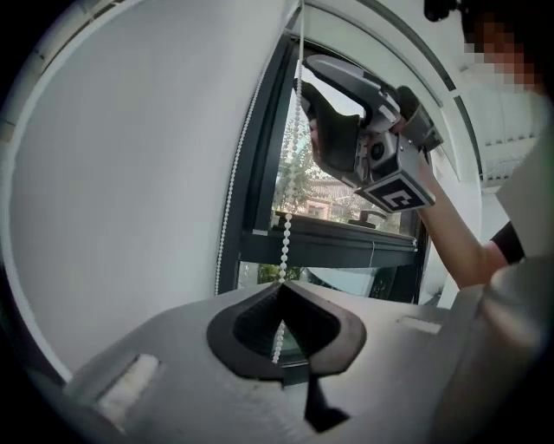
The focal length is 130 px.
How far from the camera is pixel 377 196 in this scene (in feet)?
0.398

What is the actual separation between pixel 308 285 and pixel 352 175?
0.125 metres

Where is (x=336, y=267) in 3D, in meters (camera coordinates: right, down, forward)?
(0.151, 0.123, 0.312)

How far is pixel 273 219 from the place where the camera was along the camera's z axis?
27.9 centimetres

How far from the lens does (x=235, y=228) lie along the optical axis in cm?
22.3

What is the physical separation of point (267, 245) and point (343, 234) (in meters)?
0.191

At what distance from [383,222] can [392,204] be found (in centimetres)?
36.6

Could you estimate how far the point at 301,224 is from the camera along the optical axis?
28.9 cm

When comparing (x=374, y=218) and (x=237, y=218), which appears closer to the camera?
(x=237, y=218)

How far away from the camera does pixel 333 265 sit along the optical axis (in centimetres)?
31.0

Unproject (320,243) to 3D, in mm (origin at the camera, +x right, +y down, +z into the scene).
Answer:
(101, 54, 298)

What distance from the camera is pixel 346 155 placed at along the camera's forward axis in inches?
5.03

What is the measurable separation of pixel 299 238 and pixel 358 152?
0.206m

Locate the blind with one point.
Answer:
(130,173)

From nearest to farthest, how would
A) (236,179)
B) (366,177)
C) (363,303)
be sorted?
(363,303) → (366,177) → (236,179)

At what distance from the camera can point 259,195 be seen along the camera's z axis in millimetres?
268

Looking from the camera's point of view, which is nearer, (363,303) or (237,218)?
(363,303)

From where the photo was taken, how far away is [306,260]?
0.295 meters

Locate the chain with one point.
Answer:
[286, 239]
